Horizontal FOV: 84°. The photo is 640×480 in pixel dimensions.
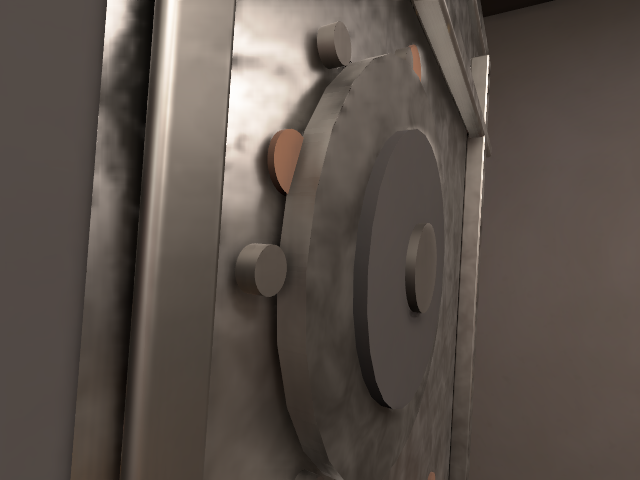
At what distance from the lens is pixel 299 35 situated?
253mm

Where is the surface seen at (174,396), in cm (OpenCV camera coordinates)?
(-6.1, 6.5, 15.0)

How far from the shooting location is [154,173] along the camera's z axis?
13.9 centimetres

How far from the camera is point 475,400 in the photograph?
184.2 centimetres

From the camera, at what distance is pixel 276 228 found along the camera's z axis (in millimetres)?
240

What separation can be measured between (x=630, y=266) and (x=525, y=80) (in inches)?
39.48

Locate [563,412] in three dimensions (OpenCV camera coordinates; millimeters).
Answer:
(1127, 799, 1658)

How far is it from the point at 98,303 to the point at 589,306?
200.6 centimetres

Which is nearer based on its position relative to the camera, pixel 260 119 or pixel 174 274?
pixel 174 274

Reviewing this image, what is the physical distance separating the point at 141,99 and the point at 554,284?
1971 millimetres

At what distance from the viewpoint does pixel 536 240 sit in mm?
1745

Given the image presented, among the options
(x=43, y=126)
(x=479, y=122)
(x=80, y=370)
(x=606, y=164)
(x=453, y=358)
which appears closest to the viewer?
(x=43, y=126)

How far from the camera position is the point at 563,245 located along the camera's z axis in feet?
5.547

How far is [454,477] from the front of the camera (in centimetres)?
92.5

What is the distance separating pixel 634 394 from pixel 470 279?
1.269 metres

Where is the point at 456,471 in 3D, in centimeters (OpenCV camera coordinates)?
(35.2, 59.7, 92.4)

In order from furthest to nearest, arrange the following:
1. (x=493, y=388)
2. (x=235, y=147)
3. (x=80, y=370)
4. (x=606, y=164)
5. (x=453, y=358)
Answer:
(x=493, y=388)
(x=606, y=164)
(x=453, y=358)
(x=235, y=147)
(x=80, y=370)

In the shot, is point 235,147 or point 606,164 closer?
point 235,147

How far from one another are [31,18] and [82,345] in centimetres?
10.8

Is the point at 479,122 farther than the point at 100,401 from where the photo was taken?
Yes

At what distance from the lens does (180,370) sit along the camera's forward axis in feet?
0.498

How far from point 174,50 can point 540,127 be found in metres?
2.038

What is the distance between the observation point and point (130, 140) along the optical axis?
149 mm
